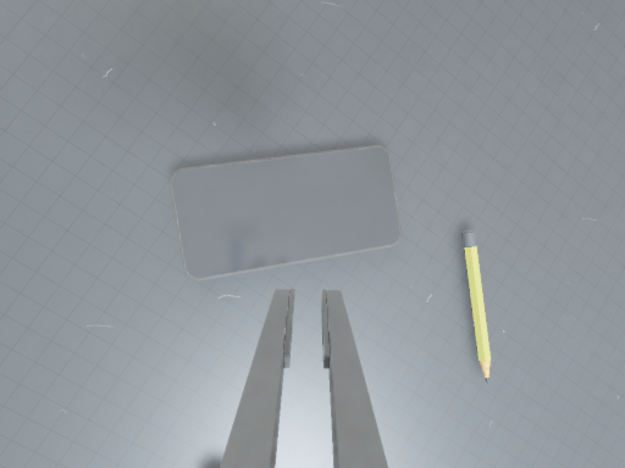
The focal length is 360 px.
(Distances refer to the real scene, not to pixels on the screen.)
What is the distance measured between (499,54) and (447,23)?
0.157 ft

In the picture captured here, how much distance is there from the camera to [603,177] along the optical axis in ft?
0.96

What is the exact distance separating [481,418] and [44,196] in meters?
0.34

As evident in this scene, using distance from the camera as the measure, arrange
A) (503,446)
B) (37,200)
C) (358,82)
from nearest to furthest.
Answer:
(37,200) < (358,82) < (503,446)

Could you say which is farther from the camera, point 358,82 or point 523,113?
point 523,113

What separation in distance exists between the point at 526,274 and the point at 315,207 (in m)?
0.18

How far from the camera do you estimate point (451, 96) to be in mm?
265

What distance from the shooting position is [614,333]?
296 mm

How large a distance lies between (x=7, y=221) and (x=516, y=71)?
0.36m

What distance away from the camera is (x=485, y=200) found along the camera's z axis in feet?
0.89

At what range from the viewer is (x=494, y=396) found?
0.28m

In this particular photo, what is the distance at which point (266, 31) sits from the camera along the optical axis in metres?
0.24

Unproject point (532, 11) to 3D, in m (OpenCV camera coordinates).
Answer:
(0.172, -0.173, 0.278)

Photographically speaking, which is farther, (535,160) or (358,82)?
(535,160)

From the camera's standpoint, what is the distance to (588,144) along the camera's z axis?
28.9 cm

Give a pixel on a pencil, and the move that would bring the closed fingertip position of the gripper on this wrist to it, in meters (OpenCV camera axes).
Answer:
(476,300), offset (0.122, 0.024, 0.112)

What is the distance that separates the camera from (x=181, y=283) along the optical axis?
9.04 inches

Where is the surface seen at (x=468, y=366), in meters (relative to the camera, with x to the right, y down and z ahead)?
(0.118, 0.100, 0.270)
